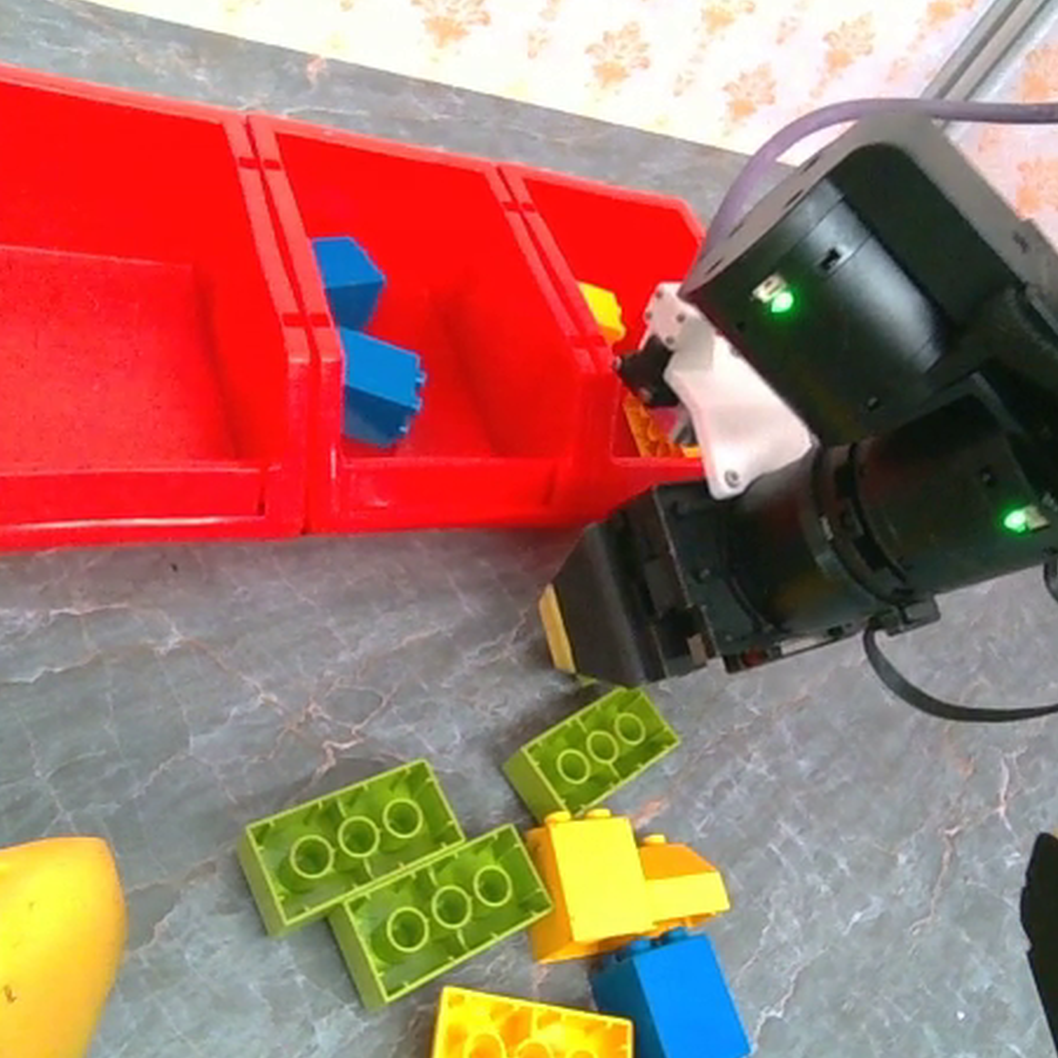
**Question:** Grasp planning: width of the green lego @ (317, 852)?
**Answer:** around 3 cm

**Question:** real length of the green lego @ (317, 852)?
**Answer:** around 7 cm

**Question:** how far apart the green lego @ (317, 852) and the three-bin red tray @ (120, 348)
**Answer:** around 23 cm

**Question:** Depth estimate for the three-bin red tray @ (120, 348), please.
**Answer:** around 38 cm

**Question:** Please tell me the depth of the green lego @ (317, 852) as seen from the camera.
**Answer:** around 29 cm

**Question:** i need the depth for the big blue brick @ (385, 378)
**Answer:** around 39 cm

